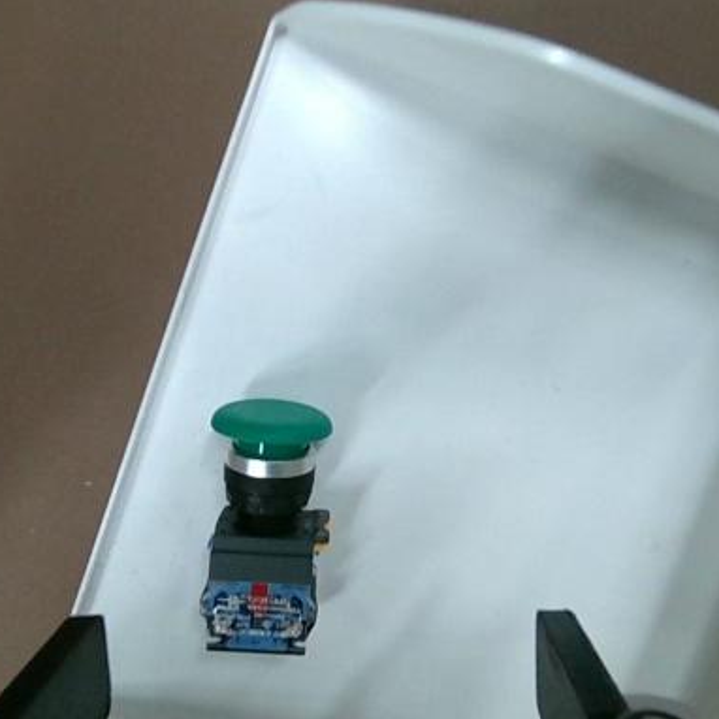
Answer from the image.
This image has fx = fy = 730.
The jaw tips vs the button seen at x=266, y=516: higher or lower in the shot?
In the shot, the jaw tips appear lower than the button seen at x=266, y=516.
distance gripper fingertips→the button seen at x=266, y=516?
Around 2.8 inches, I'd say.
